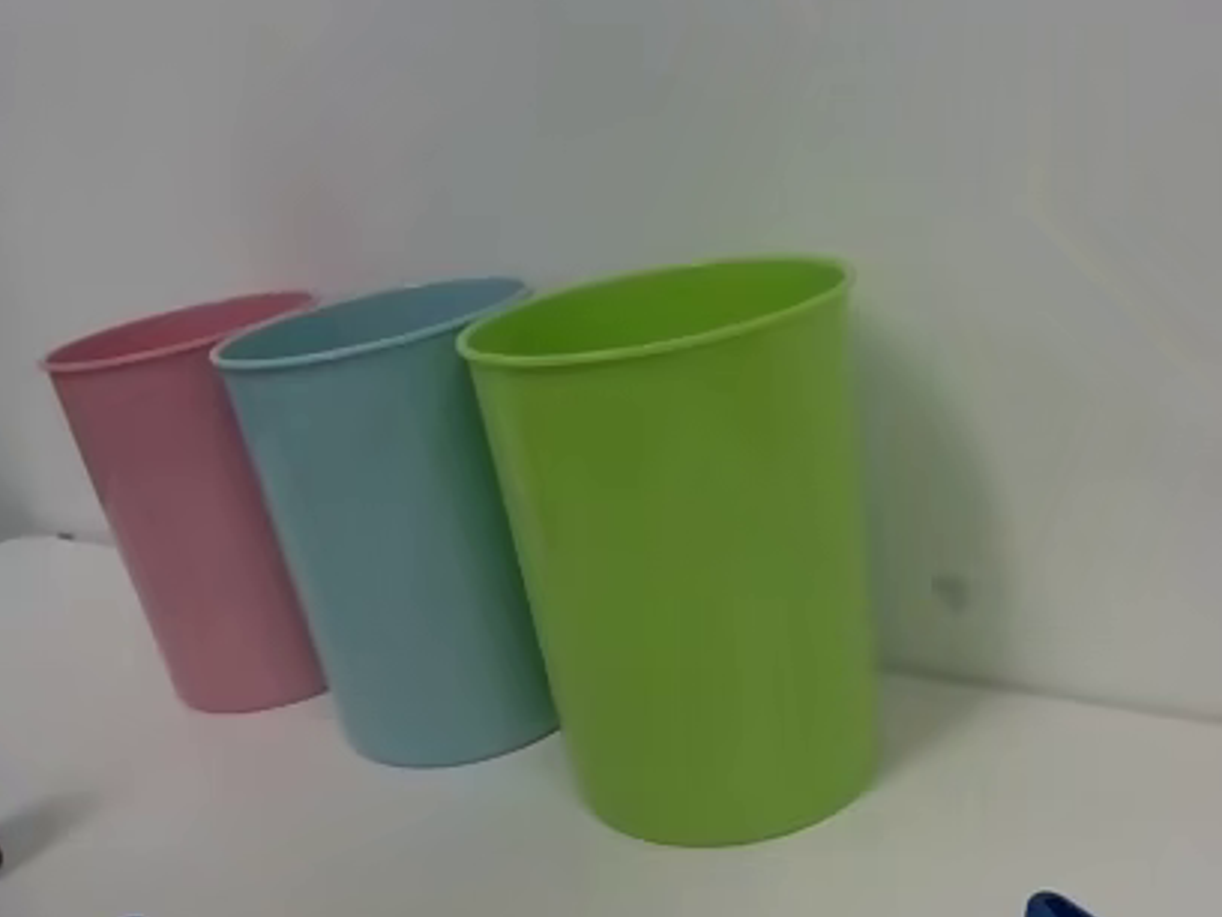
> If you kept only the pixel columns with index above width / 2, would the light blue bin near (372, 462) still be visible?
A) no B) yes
A
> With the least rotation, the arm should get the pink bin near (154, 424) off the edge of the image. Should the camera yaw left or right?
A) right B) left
A
